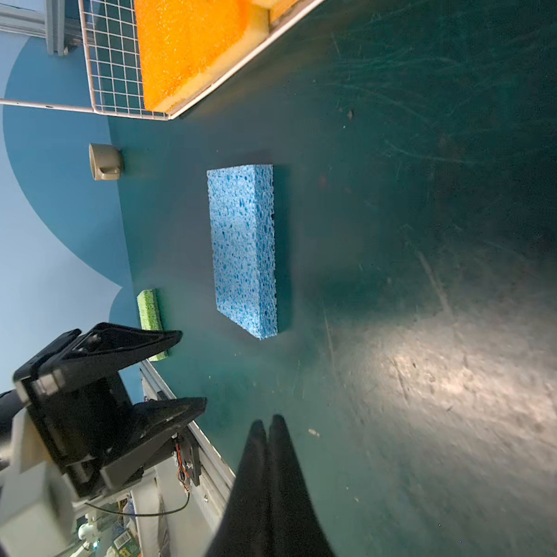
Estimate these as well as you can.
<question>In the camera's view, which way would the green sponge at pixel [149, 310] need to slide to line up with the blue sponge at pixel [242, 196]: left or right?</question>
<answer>Right.</answer>
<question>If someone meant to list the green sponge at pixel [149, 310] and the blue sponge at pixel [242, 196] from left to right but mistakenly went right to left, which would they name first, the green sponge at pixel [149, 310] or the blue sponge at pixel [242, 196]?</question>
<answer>The blue sponge.</answer>
